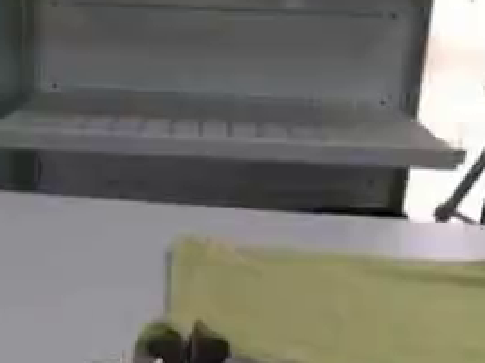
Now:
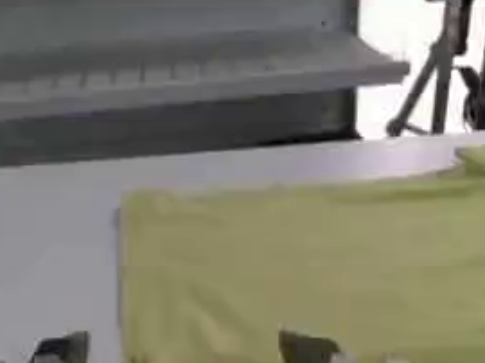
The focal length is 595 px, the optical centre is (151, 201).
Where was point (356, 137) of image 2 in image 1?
[402, 216]
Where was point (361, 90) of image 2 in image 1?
[413, 172]
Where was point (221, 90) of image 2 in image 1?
[275, 152]
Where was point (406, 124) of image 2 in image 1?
[455, 211]
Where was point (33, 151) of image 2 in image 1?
[83, 185]
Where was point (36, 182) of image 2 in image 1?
[94, 214]
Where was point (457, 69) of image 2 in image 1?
out of view
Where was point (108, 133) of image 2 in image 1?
[158, 178]
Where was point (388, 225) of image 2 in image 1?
[429, 305]
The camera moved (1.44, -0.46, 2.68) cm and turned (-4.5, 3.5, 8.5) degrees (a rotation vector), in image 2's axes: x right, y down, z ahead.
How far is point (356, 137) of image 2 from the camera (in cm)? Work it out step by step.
Same point in image 1: (402, 216)
Lens distortion: small
Without the rotation = (402, 216) rotated by (4.5, -3.5, -8.5) degrees = (357, 136)
Shift in x = 357 - 356 = 1 px, too small to triangulate
Estimated depth: about 132.2 cm
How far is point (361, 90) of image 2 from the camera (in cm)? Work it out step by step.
Same point in image 1: (413, 172)
Lens distortion: small
Without the rotation = (413, 172) rotated by (4.5, -3.5, -8.5) degrees = (363, 91)
Shift in x = 363 - 361 = 2 px, too small to triangulate
Estimated depth: about 147.2 cm
